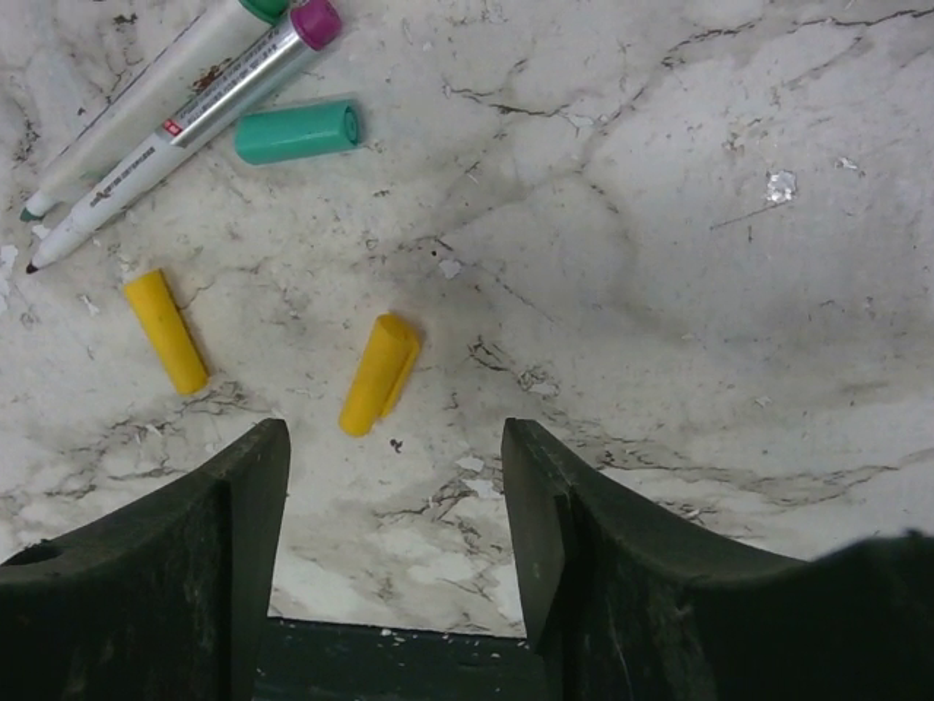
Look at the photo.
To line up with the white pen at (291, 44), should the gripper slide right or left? Left
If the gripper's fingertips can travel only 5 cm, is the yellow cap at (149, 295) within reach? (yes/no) No
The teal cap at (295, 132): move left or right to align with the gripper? Right
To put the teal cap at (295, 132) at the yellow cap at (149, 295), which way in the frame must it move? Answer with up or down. Down
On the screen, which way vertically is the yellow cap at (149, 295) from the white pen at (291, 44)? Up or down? Down
